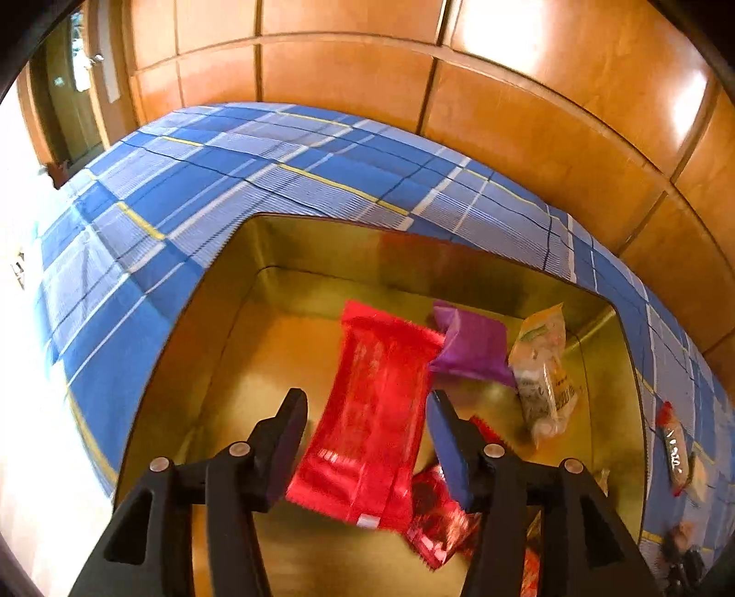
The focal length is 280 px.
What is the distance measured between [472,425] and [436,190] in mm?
261

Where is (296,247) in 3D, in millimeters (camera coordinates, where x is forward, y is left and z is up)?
(176, 45, 48)

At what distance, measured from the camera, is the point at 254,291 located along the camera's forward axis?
0.18 metres

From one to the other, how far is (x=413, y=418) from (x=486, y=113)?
1.359 feet

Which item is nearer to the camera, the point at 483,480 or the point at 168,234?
the point at 483,480

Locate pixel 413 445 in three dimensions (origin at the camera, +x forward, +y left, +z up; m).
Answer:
(0.128, -0.024, -0.061)

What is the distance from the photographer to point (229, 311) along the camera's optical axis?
160mm

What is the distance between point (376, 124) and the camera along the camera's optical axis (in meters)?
0.37

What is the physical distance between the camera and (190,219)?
8.78 inches

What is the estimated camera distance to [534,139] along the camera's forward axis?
0.941 feet

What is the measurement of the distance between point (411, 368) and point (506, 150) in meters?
0.38

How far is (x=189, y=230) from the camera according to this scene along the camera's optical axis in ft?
0.70

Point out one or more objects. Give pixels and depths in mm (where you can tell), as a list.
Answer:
- red packet (373, 422): 130 mm
- darker red wrapper (436, 514): 115 mm
- blue checked bedspread (229, 184): 254 mm
- purple pouch (472, 350): 142 mm
- pale clear bag (545, 373)
- gold box (321, 256): 181 mm

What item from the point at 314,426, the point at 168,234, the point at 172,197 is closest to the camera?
the point at 314,426

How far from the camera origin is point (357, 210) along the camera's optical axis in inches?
9.51

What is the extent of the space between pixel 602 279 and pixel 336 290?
0.31 metres

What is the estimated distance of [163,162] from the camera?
11.35 inches

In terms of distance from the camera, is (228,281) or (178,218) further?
(178,218)
